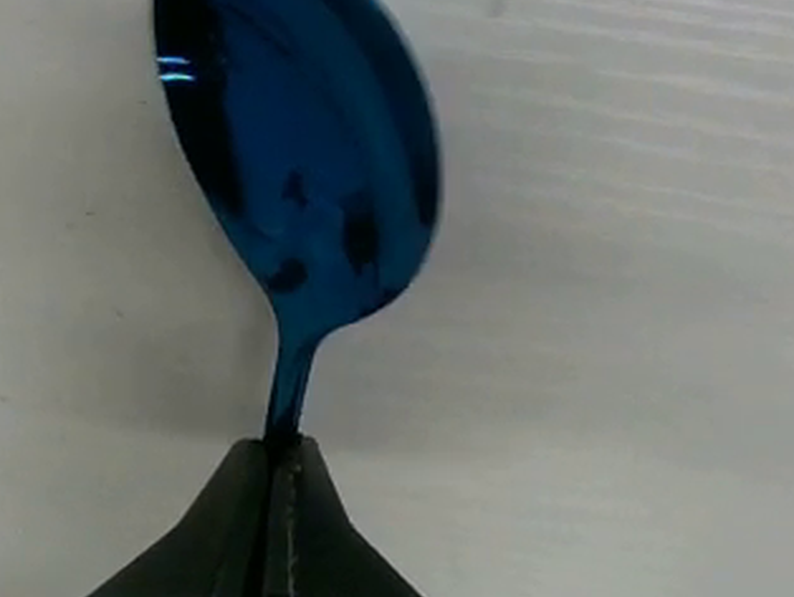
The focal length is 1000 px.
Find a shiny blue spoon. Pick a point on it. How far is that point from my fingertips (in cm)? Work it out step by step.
Where the fingertips would meet: at (278, 460), depth: about 14.9 cm
Shiny blue spoon: at (297, 145), depth: about 12.9 cm
Forward = object depth - fingertip depth = 12.9 - 14.9 = -2.0 cm
Right of the fingertips: about 0.3 cm
Down from the fingertips: about -4.3 cm
Straight-line distance = sqrt(forward^2 + right^2 + down^2) = sqrt((-2.0)^2 + 0.3^2 + (-4.3)^2) = 4.8 cm
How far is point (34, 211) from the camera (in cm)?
15.8
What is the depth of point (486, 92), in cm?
14.3
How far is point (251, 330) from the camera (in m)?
0.162
